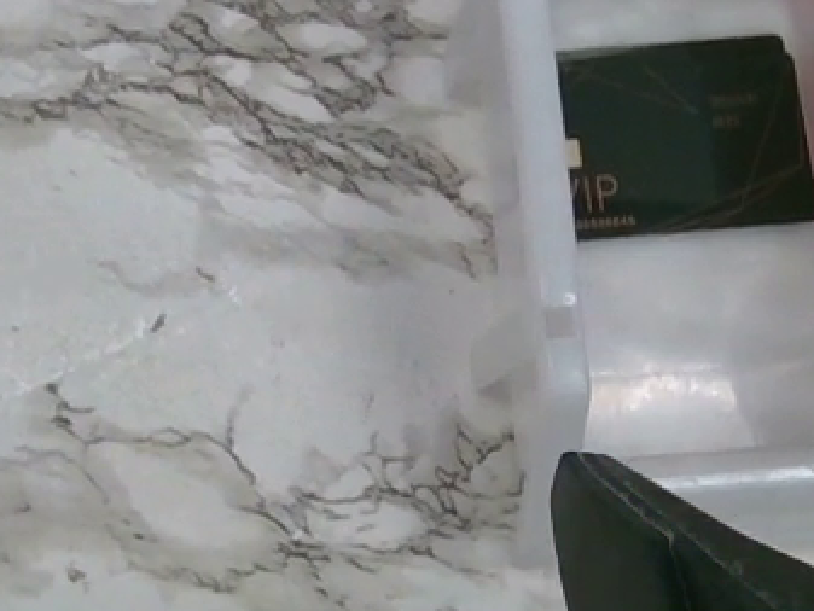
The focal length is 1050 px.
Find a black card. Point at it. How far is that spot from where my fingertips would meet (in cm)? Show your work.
Where the fingertips would meet: at (254, 478), depth: about 14.9 cm
Black card: at (682, 109), depth: about 31.2 cm
Forward = object depth - fingertip depth = 31.2 - 14.9 = 16.3 cm
Right of the fingertips: about 12.0 cm
Down from the fingertips: about -8.9 cm
Distance = sqrt(forward^2 + right^2 + down^2) = sqrt(16.3^2 + 12.0^2 + (-8.9)^2) = 22.1 cm
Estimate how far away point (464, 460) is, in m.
0.300
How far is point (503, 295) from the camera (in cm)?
30.6
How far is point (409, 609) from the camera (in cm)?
29.5
